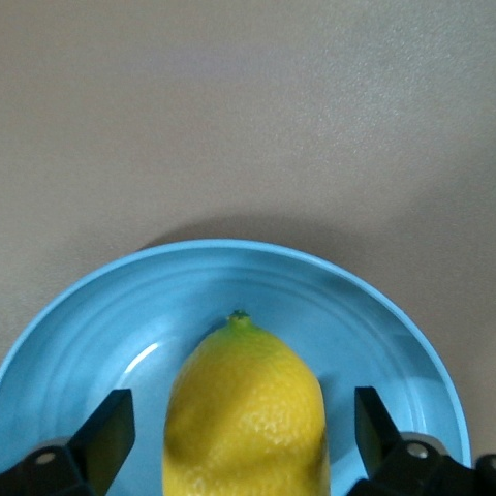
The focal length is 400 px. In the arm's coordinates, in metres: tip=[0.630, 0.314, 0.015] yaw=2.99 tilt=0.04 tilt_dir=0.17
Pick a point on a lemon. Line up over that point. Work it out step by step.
Lemon: pixel (246, 423)
Going straight down, the gripper lands at: (244, 395)
Gap right in the picture ≈ 0.005 m
Gap up in the picture ≈ 0.013 m (measured in the arm's xy plane; from this camera angle, the point appears below the landing spot)
Picture right, in the arm's axes = (cos(yaw), sin(yaw)) = (cos(2.99), sin(2.99)) = (-0.989, 0.151)
Picture up, in the arm's axes = (-sin(yaw), cos(yaw)) = (-0.151, -0.989)
Move = gap right × picture right + gap up × picture up = 0.005 × (-0.989, 0.151) + 0.013 × (-0.151, -0.989) = (-0.007, -0.012) m
Goal = tip + move = (0.630, 0.314) + (-0.007, -0.012) = (0.623, 0.302) m
Length of the move = √((-0.007)² + (-0.012)²) = 0.014 m
Lined up already (within 0.02 m)? 0.014 < 0.02, so yes
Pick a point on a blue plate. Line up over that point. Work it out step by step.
Blue plate: pixel (122, 330)
Going straight down, the gripper lands at: (244, 395)
Gap right in the picture ≈ -0.051 m
Gap up in the picture ≈ 0.026 m
Picture right, in the arm's axes = (cos(yaw), sin(yaw)) = (cos(2.99), sin(2.99)) = (-0.989, 0.151)
Picture up, in the arm's axes = (-sin(yaw), cos(yaw)) = (-0.151, -0.989)
Move = gap right × picture right + gap up × picture up = -0.051 × (-0.989, 0.151) + 0.026 × (-0.151, -0.989) = (0.047, -0.033) m
Goal = tip + move = (0.630, 0.314) + (0.047, -0.033) = (0.677, 0.281) m
Length of the move = √(0.047² + (-0.033)²) = 0.057 m
Lined up already (within 0.02 m)? 0.057 ≥ 0.02, so no
